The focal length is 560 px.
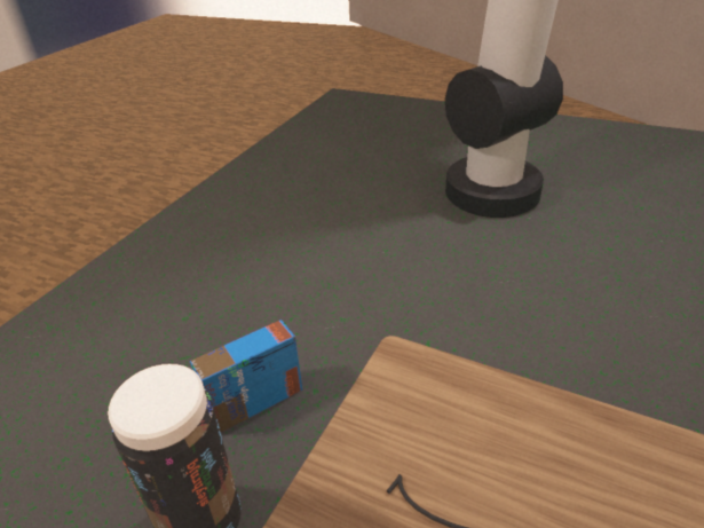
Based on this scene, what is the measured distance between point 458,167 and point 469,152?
0.151 ft

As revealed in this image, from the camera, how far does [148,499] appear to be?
0.369 m

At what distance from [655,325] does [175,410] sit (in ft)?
1.613

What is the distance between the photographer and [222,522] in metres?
0.406

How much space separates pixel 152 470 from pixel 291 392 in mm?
200

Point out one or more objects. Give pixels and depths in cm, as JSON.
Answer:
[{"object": "jar", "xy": [176, 459], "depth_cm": 34.4}, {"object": "box", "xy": [250, 373], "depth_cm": 48.9}]

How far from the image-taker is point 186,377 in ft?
1.197

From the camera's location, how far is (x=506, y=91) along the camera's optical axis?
67.2 centimetres

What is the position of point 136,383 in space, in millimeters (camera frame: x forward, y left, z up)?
(362, 141, -78)

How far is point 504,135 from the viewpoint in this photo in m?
0.698

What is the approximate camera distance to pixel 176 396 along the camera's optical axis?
1.155ft

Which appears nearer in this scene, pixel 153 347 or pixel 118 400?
pixel 118 400

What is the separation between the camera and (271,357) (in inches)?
19.49

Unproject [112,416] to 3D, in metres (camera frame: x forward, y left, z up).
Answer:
(0.342, 0.147, -0.094)

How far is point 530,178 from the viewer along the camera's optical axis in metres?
0.784

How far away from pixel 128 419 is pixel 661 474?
1.329 ft
